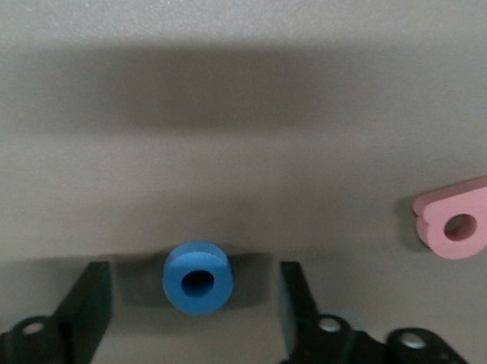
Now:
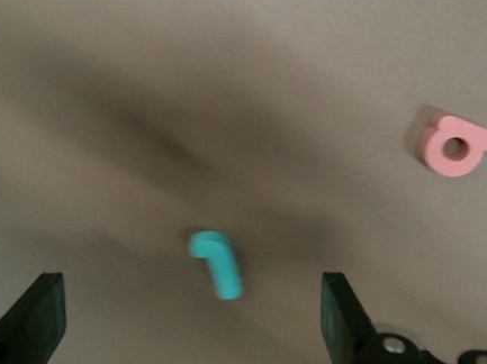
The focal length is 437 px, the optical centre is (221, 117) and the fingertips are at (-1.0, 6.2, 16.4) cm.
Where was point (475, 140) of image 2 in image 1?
[474, 208]
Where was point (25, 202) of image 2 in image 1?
out of view
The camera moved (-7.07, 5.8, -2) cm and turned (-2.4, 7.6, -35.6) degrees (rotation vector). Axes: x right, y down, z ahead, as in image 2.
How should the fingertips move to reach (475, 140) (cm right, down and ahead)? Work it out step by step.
In image 1: (474, 208)
Lens distortion: small
Corrected for the turn = (474, 208) rotated by (2.4, -7.6, 35.6) degrees = (316, 290)
Parallax in x = 316 - 475 = -159 px
Pixels from centre = 316 - 221 = 95 px
Depth = (focal length * move right - pixels from centre * move ahead) / parallax = (437 * (-7.07) - 95 * (-2)) / (-159) = (-3089.59 - (-190)) / (-159) = -2899.59 / (-159) = 18.2 cm
Right of the camera = (x - centre x) * depth / focal length = (475 - 221) * 18.2 / 437 = 10.6 cm
Down from the camera = (y - centre y) * depth / focal length = (140 - 117) * 18.2 / 437 = 1.0 cm
From the fingertips = (right, down, depth) - fingertips = (10.6, 1.0, 18.2) - (-1.0, 6.2, 16.4) = (11.6, -5.2, 1.8) cm
Between the fingers? no
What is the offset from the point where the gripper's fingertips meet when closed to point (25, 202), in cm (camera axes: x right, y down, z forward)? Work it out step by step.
In image 1: out of view, so can't triangulate
Depth by eye: about 19.5 cm
Right of the camera = (x - centre x) * depth / focal length = (25 - 221) * 19.5 / 437 = -8.7 cm
Down from the camera = (y - centre y) * depth / focal length = (202 - 117) * 19.5 / 437 = 3.8 cm
From the fingertips = (right, down, depth) - fingertips = (-8.7, 3.8, 19.5) - (-1.0, 6.2, 16.4) = (-7.7, -2.4, 3.1) cm
Between the fingers? no
